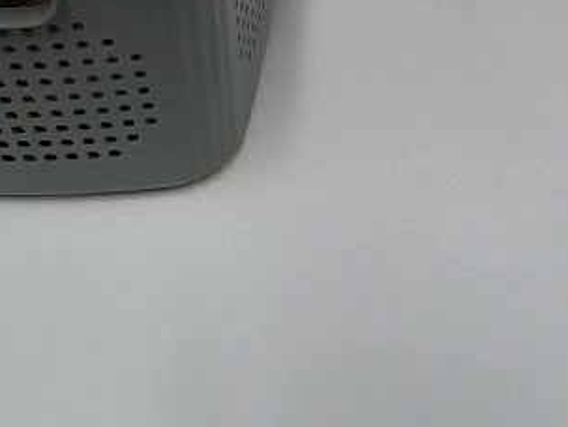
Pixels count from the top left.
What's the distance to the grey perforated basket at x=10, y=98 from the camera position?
41.7 centimetres
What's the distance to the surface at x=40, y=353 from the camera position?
42.1 centimetres
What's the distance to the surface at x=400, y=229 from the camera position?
45.3 centimetres
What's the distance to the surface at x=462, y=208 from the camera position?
45.9 centimetres
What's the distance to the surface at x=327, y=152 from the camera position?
48.6 centimetres
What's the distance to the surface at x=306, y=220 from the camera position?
46.0 centimetres
